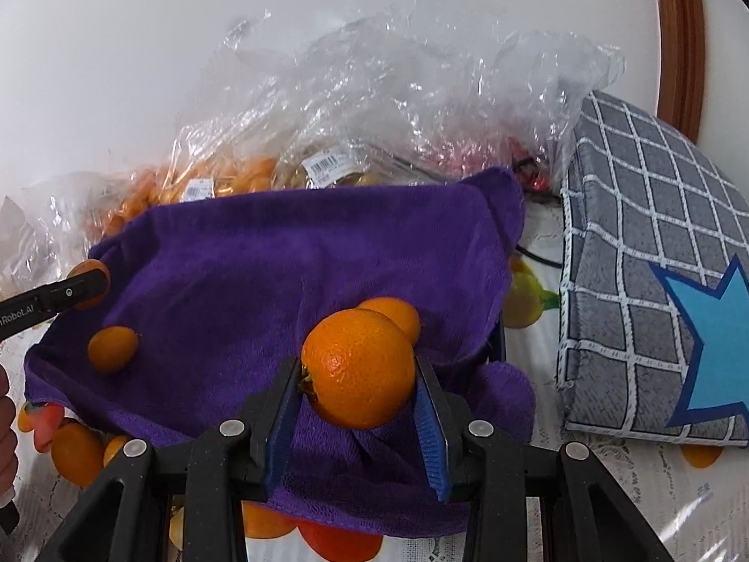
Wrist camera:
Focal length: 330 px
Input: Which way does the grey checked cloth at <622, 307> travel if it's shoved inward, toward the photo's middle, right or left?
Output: left
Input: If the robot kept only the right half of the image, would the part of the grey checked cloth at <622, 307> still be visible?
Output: yes
